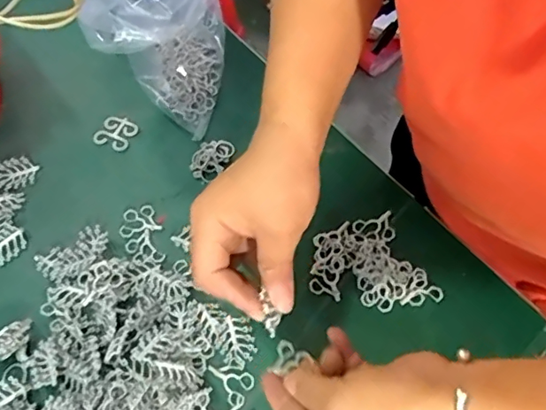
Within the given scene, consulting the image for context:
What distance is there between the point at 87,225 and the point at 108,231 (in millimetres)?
22

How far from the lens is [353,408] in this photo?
0.889ft

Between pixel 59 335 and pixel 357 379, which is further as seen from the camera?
pixel 59 335

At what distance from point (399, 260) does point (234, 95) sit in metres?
0.229

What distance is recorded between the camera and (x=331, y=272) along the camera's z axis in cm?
42.1

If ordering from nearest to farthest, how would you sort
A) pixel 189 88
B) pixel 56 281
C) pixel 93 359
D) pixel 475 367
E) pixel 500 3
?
pixel 500 3 < pixel 475 367 < pixel 93 359 < pixel 56 281 < pixel 189 88

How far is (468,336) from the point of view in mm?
402

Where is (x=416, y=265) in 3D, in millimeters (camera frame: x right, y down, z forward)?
(117, 48, 427)

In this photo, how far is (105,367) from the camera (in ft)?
1.244

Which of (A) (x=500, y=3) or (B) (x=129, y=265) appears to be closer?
(A) (x=500, y=3)

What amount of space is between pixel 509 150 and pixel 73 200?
0.371 metres

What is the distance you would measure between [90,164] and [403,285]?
302 millimetres

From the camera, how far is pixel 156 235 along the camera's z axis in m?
0.446

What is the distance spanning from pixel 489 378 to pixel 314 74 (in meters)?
0.190

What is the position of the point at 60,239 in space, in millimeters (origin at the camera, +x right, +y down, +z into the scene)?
(-185, 29, 445)

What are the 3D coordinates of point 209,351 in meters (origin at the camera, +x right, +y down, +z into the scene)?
(-0.049, 0.110, 0.399)

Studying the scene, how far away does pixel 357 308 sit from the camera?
0.413 m

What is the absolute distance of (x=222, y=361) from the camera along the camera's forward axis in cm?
39.9

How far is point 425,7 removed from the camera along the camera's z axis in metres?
0.249

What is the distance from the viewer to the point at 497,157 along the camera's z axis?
23.9 cm

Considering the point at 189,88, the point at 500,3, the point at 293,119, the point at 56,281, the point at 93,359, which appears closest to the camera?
the point at 500,3

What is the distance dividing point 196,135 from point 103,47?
0.400 feet

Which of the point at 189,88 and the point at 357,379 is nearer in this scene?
the point at 357,379
